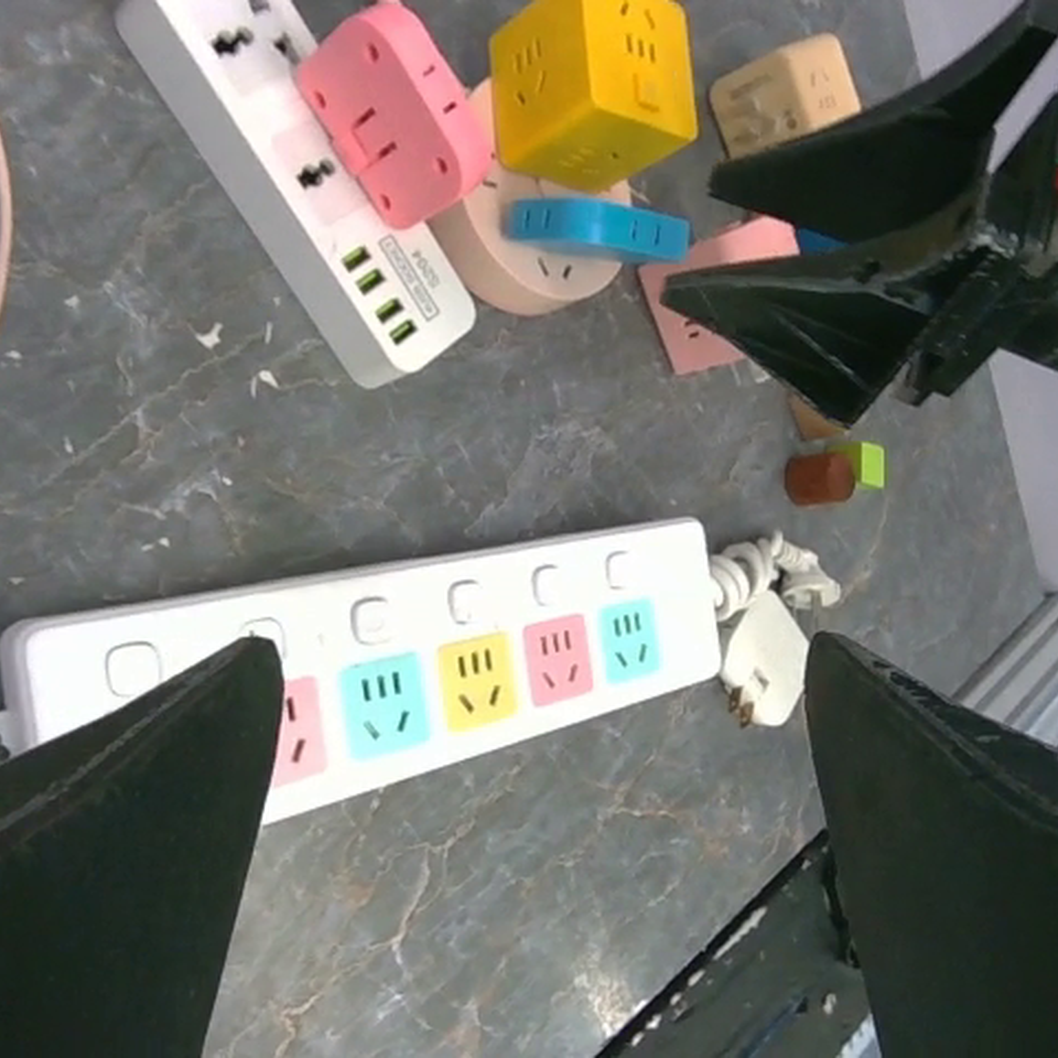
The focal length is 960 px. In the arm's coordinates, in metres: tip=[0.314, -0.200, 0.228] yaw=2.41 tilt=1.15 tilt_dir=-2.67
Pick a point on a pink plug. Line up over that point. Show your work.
Pink plug: at (375, 78)
Going straight down, the gripper lands at: (132, 659)
Offset right in the image ≈ 0.044 m
Offset up in the image ≈ 0.187 m
Image right, in the arm's axes = (cos(yaw), sin(yaw)) = (cos(2.41), sin(2.41)) = (-0.744, 0.668)
Image up, in the arm's axes = (-sin(yaw), cos(yaw)) = (-0.668, -0.744)
Move = offset right * image right + offset up * image up = 0.044 * (-0.744, 0.668) + 0.187 * (-0.668, -0.744) = (-0.158, -0.110) m
Goal = tip + move = (0.314, -0.200) + (-0.158, -0.110) = (0.156, -0.310) m
Length of the move = sqrt((-0.158)^2 + (-0.110)^2) = 0.193 m
Lined up before the move (within 0.02 m)? 0.193 >= 0.02, so no
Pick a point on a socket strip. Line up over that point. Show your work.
Socket strip: at (468, 651)
Going straight down, the gripper lands at: (132, 659)
Offset right in the image ≈ 0.116 m
Offset up in the image ≈ 0.003 m
Image right, in the arm's axes = (cos(yaw), sin(yaw)) = (cos(2.41), sin(2.41)) = (-0.744, 0.668)
Image up, in the arm's axes = (-sin(yaw), cos(yaw)) = (-0.668, -0.744)
Move = offset right * image right + offset up * image up = 0.116 * (-0.744, 0.668) + 0.003 * (-0.668, -0.744) = (-0.088, 0.075) m
Goal = tip + move = (0.314, -0.200) + (-0.088, 0.075) = (0.226, -0.125) m
Length of the move = sqrt((-0.088)^2 + 0.075^2) = 0.116 m
Lined up before the move (within 0.02 m)? 0.116 >= 0.02, so no
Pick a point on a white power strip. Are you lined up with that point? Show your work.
White power strip: at (375, 285)
Going straight down, the gripper lands at: (132, 659)
Offset right in the image ≈ 0.070 m
Offset up in the image ≈ 0.137 m
Image right, in the arm's axes = (cos(yaw), sin(yaw)) = (cos(2.41), sin(2.41)) = (-0.744, 0.668)
Image up, in the arm's axes = (-sin(yaw), cos(yaw)) = (-0.668, -0.744)
Move = offset right * image right + offset up * image up = 0.070 * (-0.744, 0.668) + 0.137 * (-0.668, -0.744) = (-0.144, -0.055) m
Goal = tip + move = (0.314, -0.200) + (-0.144, -0.055) = (0.170, -0.255) m
Length of the move = sqrt((-0.144)^2 + (-0.055)^2) = 0.154 m
Lined up (within 0.02 m)? 0.154 >= 0.02, so no
